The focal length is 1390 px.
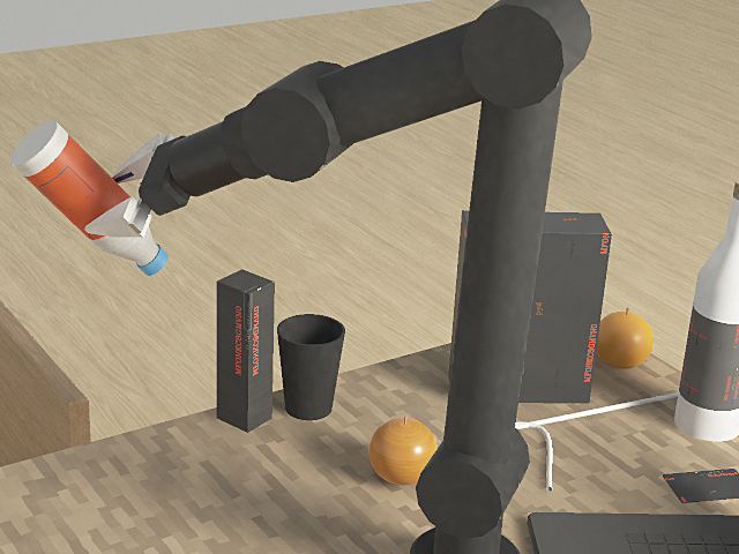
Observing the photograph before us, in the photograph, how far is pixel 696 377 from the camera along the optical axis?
156.9 centimetres

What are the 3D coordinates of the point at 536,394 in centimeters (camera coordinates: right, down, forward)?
(19.6, 13.8, 164.2)

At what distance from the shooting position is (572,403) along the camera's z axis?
1651mm

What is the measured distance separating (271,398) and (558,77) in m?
0.646

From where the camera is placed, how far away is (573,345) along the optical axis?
5.304 ft

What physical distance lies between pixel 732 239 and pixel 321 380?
1.560ft

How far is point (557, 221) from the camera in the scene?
1584 millimetres

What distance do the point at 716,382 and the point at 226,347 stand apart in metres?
0.546

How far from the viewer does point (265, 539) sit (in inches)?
54.36

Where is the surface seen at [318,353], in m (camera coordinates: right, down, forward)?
(-0.057, 0.085, 1.540)

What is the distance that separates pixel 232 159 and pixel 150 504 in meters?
0.417

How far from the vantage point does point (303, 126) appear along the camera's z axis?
44.94 inches

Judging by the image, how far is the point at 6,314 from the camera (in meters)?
2.615

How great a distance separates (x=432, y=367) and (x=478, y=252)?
57.3 cm

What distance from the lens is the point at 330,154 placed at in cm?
115.3

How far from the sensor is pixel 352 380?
5.500 feet

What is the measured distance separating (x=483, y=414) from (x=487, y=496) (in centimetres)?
7.5

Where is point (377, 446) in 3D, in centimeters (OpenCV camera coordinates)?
(0.8, 17.7, 145.5)
